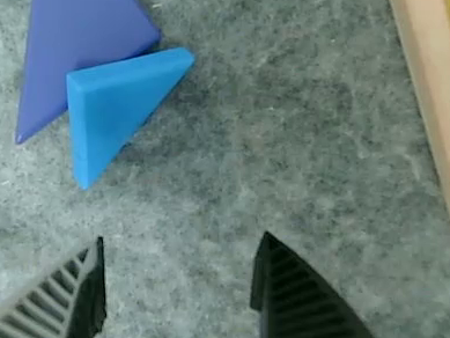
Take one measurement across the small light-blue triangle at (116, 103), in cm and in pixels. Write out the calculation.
True span ≈ 2.3 cm
Opposite edges: (78, 71), (141, 124)
Apparent span = √((141 − 78)² + (124 − 71)²) = 82 px
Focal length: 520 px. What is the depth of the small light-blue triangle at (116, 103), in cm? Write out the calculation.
Distance = focal length × true span ÷ apparent span = 520 × 2.3 ÷ 82 = 14.6 cm
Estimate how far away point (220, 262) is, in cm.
15.8
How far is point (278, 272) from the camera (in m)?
0.113
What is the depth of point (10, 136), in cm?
15.2
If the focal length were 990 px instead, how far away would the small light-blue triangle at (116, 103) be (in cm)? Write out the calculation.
Distance = focal length × true span ÷ apparent span = 990 × 2.3 ÷ 82 = 27.8 cm
